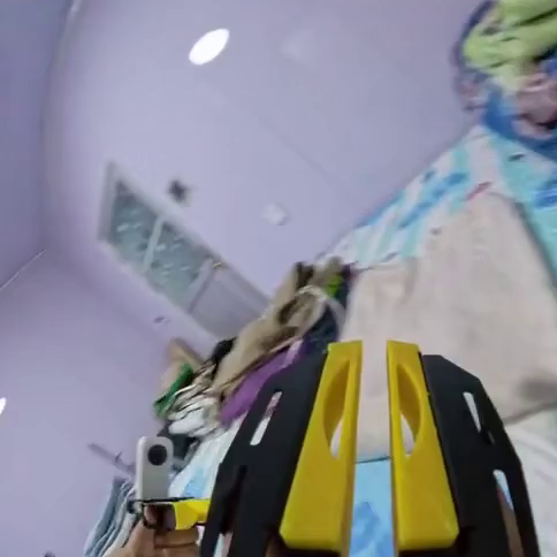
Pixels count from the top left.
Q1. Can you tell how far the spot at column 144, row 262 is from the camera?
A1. ~2.52 m.

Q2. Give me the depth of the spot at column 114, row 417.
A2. ~2.67 m.

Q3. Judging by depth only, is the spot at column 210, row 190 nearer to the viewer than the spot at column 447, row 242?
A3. No.

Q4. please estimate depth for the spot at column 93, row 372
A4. ~2.78 m.

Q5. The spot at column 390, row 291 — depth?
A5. ~0.49 m.

